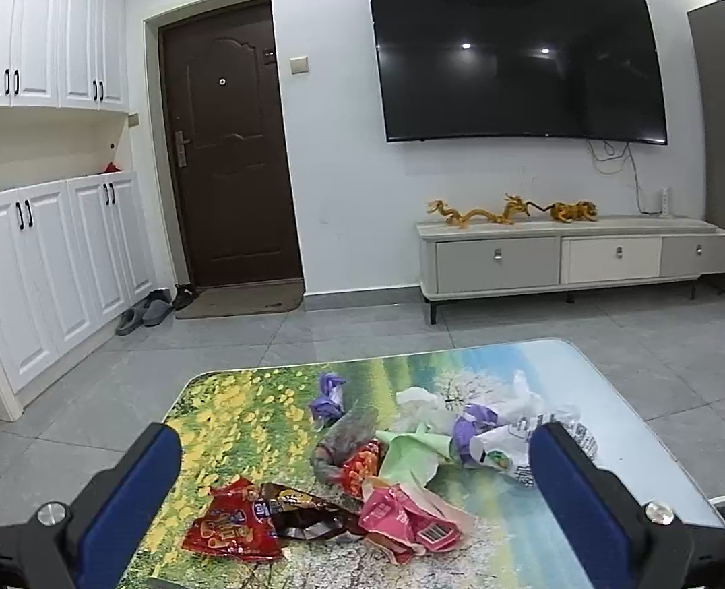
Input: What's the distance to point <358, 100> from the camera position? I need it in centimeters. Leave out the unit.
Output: 183.2
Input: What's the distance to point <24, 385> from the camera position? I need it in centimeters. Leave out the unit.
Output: 133.8
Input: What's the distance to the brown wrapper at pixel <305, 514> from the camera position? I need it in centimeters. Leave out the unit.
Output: 30.7
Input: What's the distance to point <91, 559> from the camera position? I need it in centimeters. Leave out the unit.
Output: 5.5
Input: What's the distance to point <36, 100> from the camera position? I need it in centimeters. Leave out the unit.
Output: 139.0
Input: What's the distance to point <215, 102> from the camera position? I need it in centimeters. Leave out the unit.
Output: 243.3
